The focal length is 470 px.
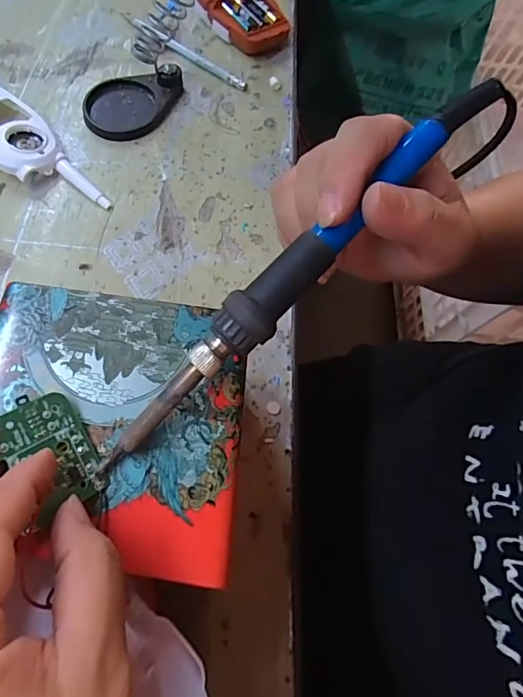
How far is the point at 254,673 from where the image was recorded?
0.257 meters

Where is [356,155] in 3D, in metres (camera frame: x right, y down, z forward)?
(0.034, -0.072, 0.167)

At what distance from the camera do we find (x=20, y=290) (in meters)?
0.203

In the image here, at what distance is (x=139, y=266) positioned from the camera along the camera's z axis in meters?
0.319

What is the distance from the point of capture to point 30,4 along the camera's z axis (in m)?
0.403

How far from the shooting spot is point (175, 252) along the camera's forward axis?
32.7 centimetres

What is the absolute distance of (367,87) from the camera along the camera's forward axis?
0.730 metres

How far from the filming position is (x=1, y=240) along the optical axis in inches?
12.15

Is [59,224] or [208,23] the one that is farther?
[208,23]

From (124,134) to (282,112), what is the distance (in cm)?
14.1

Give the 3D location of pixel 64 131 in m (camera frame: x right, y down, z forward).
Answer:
(-0.168, -0.186, 0.350)

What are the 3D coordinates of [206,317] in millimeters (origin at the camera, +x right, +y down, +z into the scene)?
(-27, -16, 214)

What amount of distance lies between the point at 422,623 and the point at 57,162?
41.0 centimetres

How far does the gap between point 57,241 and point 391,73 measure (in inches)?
25.61

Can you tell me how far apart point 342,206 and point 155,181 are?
225mm

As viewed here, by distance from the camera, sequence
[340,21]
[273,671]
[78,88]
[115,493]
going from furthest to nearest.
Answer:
1. [340,21]
2. [78,88]
3. [273,671]
4. [115,493]

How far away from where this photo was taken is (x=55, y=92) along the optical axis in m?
0.364

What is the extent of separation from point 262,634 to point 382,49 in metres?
0.745

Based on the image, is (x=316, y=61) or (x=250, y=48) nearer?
(x=250, y=48)

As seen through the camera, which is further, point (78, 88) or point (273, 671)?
point (78, 88)

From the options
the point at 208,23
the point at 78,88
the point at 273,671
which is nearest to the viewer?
the point at 273,671

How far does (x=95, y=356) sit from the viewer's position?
200 millimetres

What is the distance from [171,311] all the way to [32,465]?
8.7 cm
